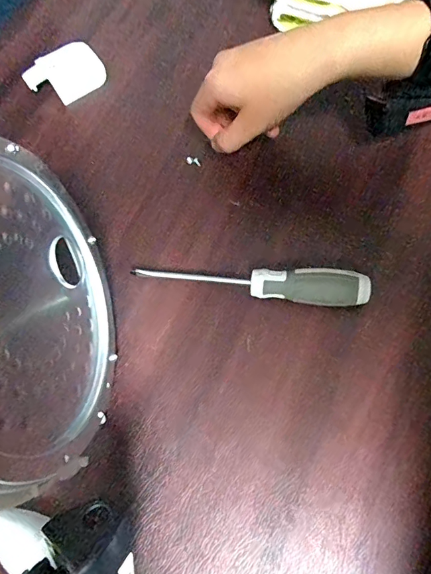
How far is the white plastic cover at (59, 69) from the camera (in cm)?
45.7
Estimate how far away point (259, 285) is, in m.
0.320
